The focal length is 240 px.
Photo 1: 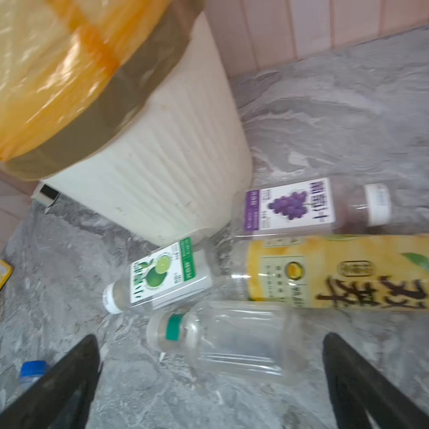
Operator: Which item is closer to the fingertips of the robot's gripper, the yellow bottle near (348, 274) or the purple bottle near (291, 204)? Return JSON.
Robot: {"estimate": "yellow bottle"}
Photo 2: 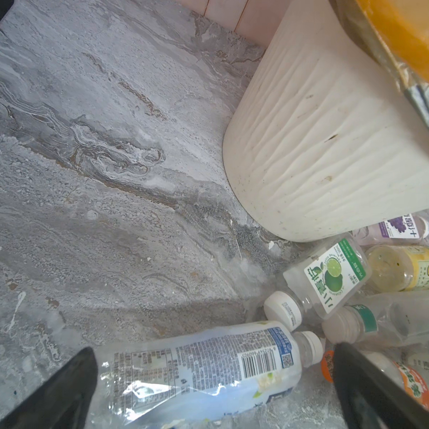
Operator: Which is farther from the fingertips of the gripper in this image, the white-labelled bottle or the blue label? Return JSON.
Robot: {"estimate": "white-labelled bottle"}
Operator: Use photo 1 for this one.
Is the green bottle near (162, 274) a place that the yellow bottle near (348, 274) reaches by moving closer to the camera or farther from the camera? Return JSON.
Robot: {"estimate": "farther"}
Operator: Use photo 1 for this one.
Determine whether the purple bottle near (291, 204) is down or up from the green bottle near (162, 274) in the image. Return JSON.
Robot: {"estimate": "up"}
